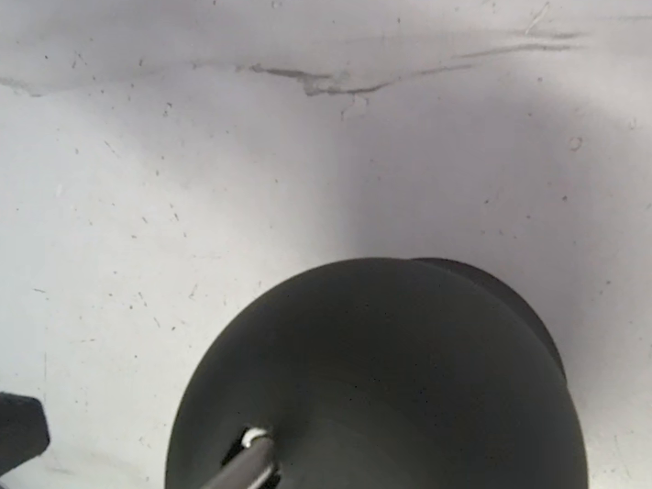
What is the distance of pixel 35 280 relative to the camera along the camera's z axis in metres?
0.314

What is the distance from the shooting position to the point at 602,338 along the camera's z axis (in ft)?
0.656

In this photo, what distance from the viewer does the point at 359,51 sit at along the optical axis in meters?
0.224

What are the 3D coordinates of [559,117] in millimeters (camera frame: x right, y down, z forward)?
(75, -37, 197)

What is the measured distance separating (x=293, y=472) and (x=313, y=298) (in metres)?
0.041

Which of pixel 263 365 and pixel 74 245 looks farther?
pixel 74 245

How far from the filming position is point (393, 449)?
123mm

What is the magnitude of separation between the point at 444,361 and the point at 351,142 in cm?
11.3

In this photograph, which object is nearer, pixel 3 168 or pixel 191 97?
pixel 191 97

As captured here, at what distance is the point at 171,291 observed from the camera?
279 mm

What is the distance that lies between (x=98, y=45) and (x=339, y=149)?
0.113 m

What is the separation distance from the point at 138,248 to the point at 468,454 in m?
0.196

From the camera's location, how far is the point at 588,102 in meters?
0.193

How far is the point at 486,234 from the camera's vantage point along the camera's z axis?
0.213 metres

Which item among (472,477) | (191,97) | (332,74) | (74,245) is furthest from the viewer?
(74,245)

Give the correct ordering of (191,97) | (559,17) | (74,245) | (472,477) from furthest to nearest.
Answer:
1. (74,245)
2. (191,97)
3. (559,17)
4. (472,477)

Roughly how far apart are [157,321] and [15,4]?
0.448ft

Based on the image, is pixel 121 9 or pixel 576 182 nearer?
pixel 576 182

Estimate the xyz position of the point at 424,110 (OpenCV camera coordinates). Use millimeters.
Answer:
(35, -42, 217)

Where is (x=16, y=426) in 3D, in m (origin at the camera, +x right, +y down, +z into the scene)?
(-0.075, 0.042, 0.156)

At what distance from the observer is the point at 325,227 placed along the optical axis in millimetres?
240

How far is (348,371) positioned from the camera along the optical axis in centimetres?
13.2

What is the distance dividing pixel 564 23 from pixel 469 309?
9.7cm
